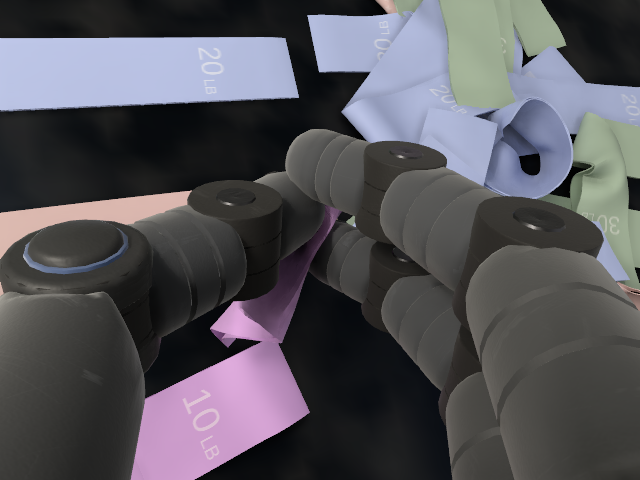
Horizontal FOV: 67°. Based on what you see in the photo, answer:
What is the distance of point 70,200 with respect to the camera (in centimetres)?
28.9

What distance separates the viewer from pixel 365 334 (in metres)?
0.31

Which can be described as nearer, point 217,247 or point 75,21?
point 217,247

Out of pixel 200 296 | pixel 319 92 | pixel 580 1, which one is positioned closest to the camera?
pixel 200 296

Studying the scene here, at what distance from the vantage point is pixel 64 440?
0.06 metres

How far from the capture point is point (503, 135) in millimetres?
375

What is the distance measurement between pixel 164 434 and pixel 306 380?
85 millimetres

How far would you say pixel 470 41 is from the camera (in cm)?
38.9

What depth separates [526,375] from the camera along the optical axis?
0.213ft

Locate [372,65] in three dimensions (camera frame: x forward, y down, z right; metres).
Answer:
(0.375, -0.134, 0.040)

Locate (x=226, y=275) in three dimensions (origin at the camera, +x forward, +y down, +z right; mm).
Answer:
(112, 8, -22)

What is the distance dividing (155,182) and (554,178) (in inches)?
10.86

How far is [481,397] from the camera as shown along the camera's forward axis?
0.315ft

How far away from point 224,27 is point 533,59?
265 mm

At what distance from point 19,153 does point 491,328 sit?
11.87 inches

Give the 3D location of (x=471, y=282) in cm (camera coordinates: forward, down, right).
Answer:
(9.0, 0.8, 2.8)

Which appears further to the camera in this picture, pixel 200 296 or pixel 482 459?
pixel 200 296

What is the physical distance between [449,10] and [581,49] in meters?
0.14

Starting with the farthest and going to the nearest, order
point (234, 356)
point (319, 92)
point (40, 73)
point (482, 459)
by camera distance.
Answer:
point (319, 92) > point (40, 73) > point (234, 356) > point (482, 459)

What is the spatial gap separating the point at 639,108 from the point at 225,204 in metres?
0.46

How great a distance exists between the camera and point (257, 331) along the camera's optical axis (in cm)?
16.7

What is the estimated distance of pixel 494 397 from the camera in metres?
0.07

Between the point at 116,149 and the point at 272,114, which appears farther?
the point at 272,114
